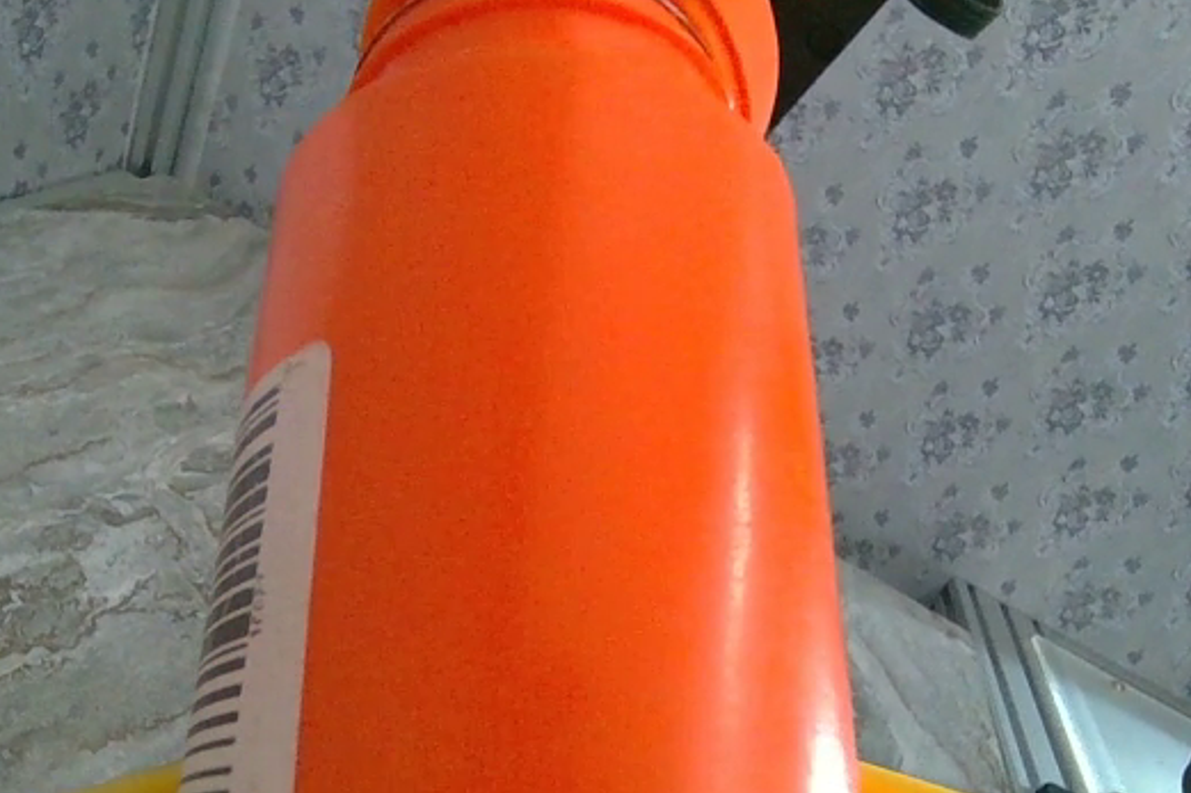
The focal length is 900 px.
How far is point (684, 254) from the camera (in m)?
0.066
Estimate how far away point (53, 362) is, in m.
0.464
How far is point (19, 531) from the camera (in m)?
0.372
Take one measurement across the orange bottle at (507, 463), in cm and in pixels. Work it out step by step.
Real size: about 4.4 cm
Edge pixels: (238, 463), (821, 463)
Apparent size = 821 - 238 = 583 px
